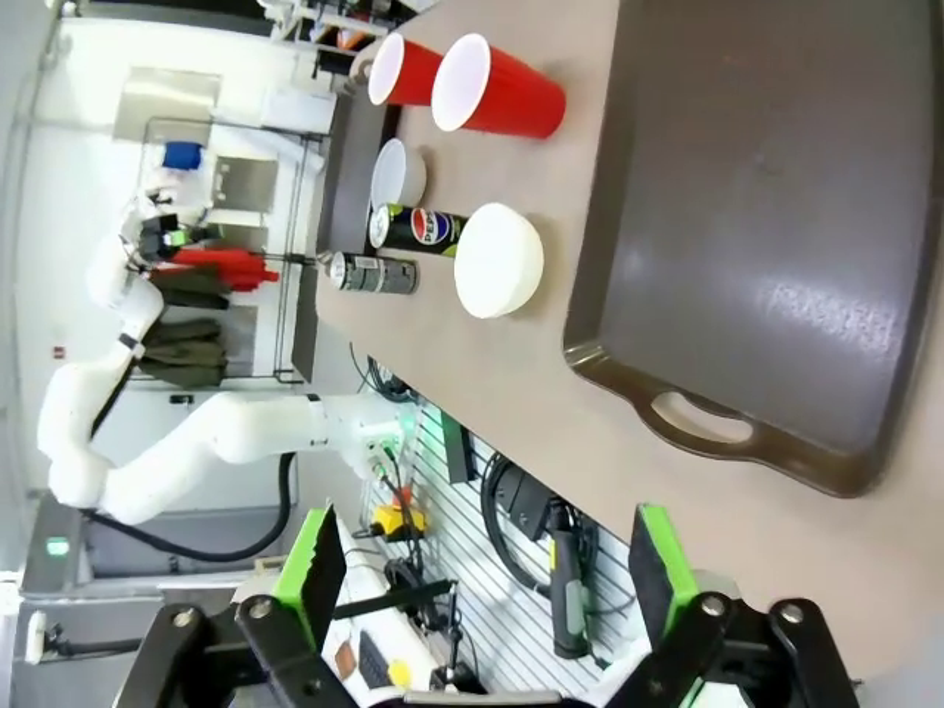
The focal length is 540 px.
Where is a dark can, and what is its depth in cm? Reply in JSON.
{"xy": [398, 227], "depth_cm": 56.7}
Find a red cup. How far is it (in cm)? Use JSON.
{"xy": [487, 92], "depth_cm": 42.3}
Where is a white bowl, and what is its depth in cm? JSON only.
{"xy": [398, 183], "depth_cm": 72.4}
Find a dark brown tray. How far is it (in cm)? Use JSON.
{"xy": [758, 254], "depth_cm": 32.4}
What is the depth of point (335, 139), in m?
1.027
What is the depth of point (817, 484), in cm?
26.8
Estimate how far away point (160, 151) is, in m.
3.451
